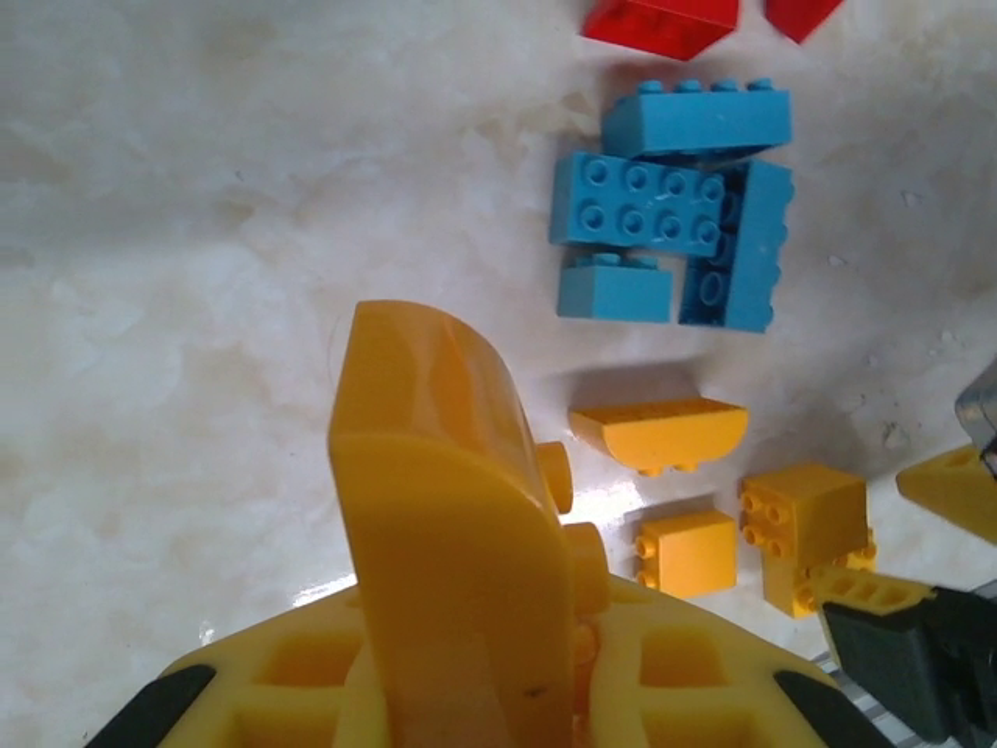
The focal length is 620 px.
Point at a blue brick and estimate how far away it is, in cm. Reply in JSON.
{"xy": [620, 203], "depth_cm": 22.6}
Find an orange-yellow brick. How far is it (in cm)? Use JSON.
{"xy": [804, 510], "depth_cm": 25.3}
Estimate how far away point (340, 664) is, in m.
0.070
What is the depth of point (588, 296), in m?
0.219
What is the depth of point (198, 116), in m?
0.200
